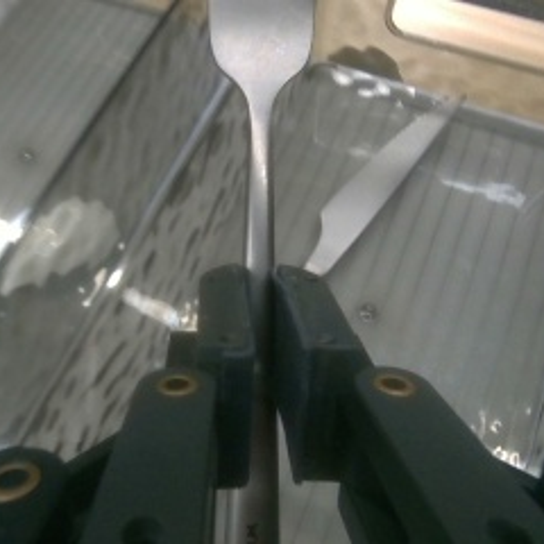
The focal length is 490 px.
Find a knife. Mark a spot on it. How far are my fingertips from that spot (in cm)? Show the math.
Where the fingertips would meet: at (253, 301), depth ≈ 11.2 cm
Knife: at (377, 189), depth ≈ 23.7 cm
Ahead = object depth - fingertip depth = 23.7 - 11.2 = 12.5 cm
Right of the fingertips ≈ 6.9 cm
Down from the fingertips ≈ -4.6 cm
Straight-line distance = √(ahead² + right² + down²) = √(12.5² + 6.9² + (-4.6)²) = 15.0 cm
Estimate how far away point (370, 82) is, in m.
0.261
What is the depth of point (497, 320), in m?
0.209
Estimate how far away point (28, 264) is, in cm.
16.5
